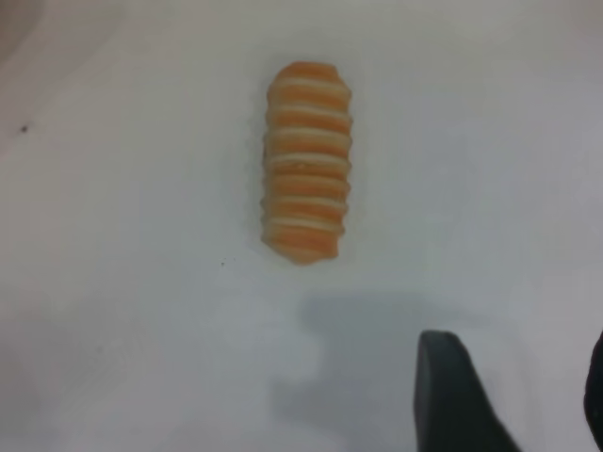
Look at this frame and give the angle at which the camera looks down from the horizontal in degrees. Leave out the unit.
80
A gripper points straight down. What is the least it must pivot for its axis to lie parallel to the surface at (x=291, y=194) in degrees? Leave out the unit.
75
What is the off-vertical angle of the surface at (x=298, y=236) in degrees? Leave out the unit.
73
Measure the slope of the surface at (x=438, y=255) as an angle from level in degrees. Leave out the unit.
0
